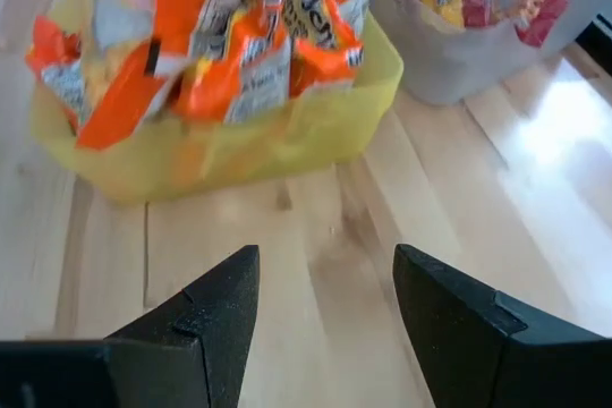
forward distance from the jaw tips along the gripper's pointing direction to the yellow tray seen at (x=269, y=143): 11 cm
axial distance tip to the orange packets seen at (x=212, y=57): 5 cm
in-plane offset from the tool axis to the orange packets seen at (x=212, y=57): Left by 4 cm / up by 6 cm
finger alignment to the yellow tray seen at (x=269, y=143): Left by 3 cm / up by 2 cm
